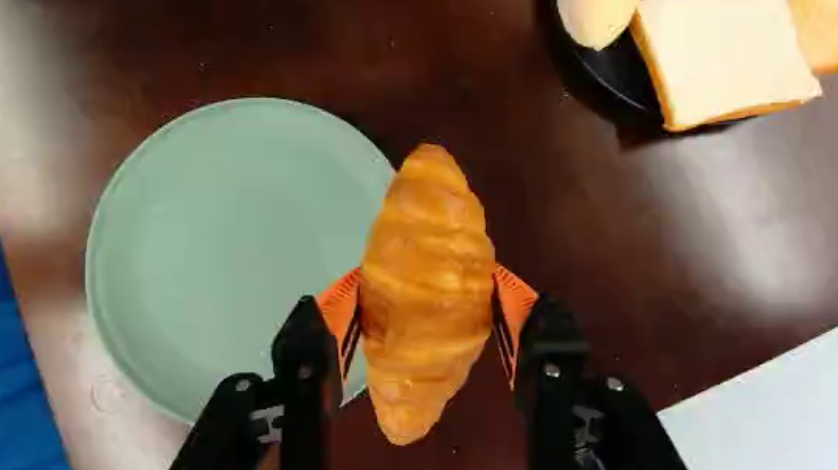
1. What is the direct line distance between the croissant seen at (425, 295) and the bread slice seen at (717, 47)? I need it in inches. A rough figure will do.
12in
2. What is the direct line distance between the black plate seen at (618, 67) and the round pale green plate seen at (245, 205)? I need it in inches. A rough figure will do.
13in
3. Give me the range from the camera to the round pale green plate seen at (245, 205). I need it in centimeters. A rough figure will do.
30cm
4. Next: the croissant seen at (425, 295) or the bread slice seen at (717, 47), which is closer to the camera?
the croissant
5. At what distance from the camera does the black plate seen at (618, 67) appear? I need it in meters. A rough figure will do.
0.31m
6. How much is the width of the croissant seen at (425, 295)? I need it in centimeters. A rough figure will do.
6cm
